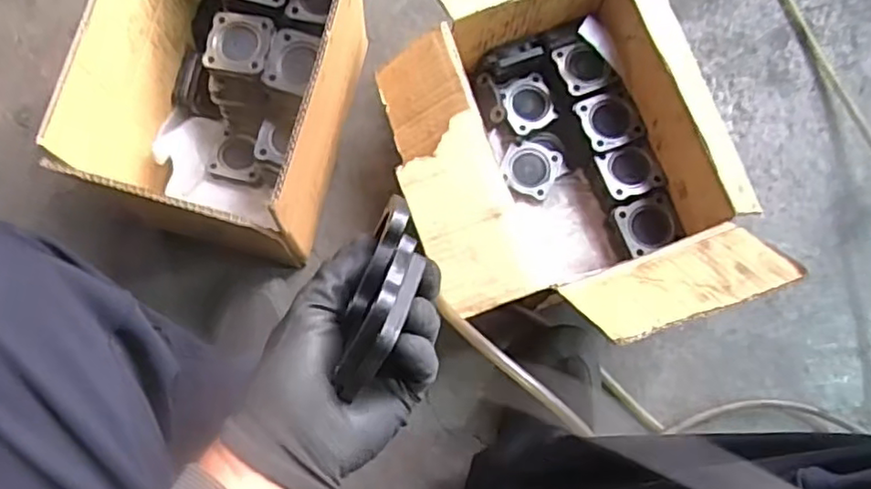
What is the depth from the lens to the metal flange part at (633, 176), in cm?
76.5
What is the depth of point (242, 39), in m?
0.712
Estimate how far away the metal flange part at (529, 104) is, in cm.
82.2
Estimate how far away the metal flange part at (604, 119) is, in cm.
78.0
